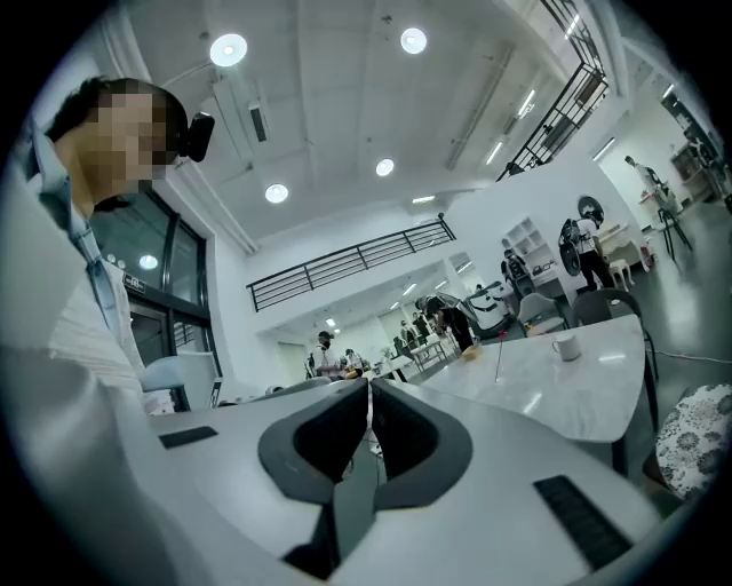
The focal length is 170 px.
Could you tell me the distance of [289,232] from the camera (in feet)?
15.362

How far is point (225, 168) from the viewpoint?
263.8 cm

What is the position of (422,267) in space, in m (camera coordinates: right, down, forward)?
(1.510, -0.776, 4.684)

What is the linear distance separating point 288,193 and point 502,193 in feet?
17.119

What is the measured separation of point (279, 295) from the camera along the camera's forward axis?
4.102 m

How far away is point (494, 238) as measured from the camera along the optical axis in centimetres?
369.0

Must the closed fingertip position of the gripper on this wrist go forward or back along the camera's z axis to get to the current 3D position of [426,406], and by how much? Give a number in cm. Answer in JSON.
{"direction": "back", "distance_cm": 3.8}

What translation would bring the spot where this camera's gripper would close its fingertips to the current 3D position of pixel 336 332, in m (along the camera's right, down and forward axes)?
(-1.027, 1.171, 5.417)

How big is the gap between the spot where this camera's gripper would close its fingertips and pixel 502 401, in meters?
0.724

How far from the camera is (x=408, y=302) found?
19.285ft

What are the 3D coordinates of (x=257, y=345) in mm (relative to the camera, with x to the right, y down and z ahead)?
(-2564, 1161, 3539)

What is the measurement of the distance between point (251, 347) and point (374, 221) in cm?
472.4

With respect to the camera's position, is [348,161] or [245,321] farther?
[348,161]

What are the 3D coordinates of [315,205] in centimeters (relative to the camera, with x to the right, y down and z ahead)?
(-153.2, -257.0, 452.7)

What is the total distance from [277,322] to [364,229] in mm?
3497

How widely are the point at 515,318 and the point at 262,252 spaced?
6790 millimetres

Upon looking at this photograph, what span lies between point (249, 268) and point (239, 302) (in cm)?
126.0

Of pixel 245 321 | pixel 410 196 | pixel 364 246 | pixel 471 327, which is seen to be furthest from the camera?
pixel 410 196

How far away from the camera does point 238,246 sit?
13.512 feet

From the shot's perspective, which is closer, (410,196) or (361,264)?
(361,264)

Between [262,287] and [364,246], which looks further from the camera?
[364,246]

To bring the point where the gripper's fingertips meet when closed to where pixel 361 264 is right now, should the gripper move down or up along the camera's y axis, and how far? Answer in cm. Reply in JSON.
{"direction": "up", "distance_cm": 85.6}

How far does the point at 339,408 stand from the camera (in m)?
0.078

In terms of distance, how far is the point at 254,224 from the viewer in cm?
408.3

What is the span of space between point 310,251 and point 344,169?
241.3 cm

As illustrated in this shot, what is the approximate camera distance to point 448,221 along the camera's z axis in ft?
16.447

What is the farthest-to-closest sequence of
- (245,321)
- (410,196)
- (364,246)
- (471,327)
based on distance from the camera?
(410,196) → (364,246) → (471,327) → (245,321)
